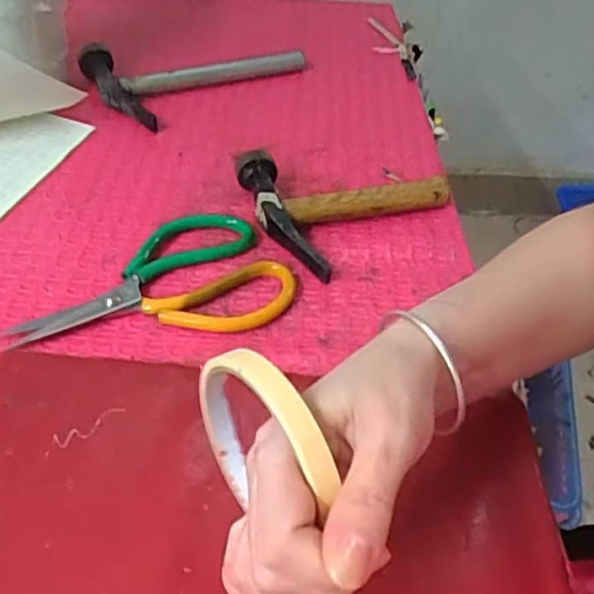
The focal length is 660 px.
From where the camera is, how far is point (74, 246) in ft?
1.60

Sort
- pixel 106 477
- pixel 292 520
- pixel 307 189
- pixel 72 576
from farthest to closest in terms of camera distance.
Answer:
1. pixel 307 189
2. pixel 106 477
3. pixel 72 576
4. pixel 292 520

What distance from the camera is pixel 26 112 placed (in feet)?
1.96

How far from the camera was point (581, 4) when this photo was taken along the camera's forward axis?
4.620 ft

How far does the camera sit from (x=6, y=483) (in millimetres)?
323

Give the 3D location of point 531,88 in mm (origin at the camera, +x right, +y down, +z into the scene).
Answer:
(531, -472, 1514)

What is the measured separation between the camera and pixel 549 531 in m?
0.33

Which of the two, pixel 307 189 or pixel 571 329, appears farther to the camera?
pixel 307 189

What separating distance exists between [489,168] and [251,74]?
46.03 inches

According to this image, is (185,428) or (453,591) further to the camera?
(185,428)

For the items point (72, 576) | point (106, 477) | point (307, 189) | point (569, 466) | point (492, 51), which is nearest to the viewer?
point (72, 576)

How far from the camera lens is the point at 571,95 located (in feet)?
4.98

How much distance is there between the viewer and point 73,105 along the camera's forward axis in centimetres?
59.9

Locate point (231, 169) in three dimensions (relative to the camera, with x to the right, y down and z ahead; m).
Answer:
(-0.057, -0.110, 0.571)

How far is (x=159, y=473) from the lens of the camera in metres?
0.33

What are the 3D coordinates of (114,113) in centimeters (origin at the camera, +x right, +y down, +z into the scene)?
(-17.3, -17.4, 62.3)

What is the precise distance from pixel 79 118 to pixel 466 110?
3.605 feet

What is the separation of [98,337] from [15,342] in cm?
5.0

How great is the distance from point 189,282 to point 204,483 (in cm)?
17.7

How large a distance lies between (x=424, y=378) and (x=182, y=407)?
0.16 meters

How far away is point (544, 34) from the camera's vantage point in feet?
4.65

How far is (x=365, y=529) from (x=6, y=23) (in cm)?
56.7
